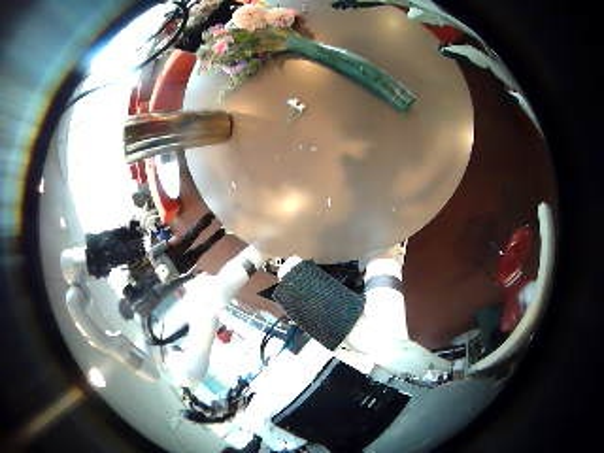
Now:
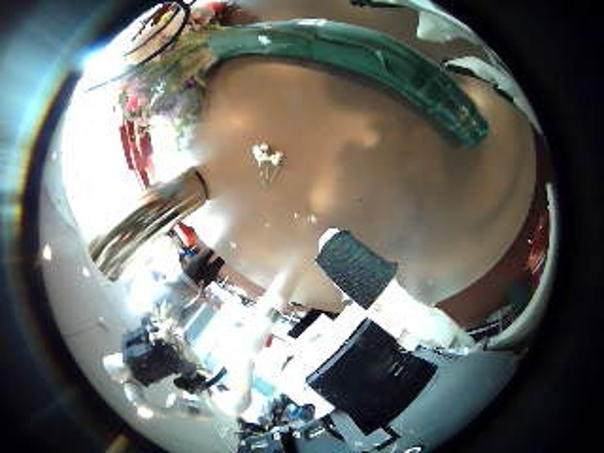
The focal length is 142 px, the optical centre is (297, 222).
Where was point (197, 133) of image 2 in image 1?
[242, 88]
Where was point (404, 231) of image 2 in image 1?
[371, 157]
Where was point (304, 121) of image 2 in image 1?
[322, 91]
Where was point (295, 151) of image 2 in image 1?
[313, 105]
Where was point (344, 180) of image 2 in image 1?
[337, 123]
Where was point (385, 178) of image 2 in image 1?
[359, 123]
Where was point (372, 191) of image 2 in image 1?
[352, 130]
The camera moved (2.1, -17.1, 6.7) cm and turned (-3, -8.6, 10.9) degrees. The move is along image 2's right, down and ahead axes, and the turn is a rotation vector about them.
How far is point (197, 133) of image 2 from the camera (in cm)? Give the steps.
Match in image 1: (242, 88)
Lens distortion: too large to triangulate
Estimated depth ≈ 19.4 cm
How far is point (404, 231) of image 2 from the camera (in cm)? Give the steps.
Match in image 1: (371, 157)
Lens distortion: too large to triangulate
Estimated depth ≈ 14.0 cm
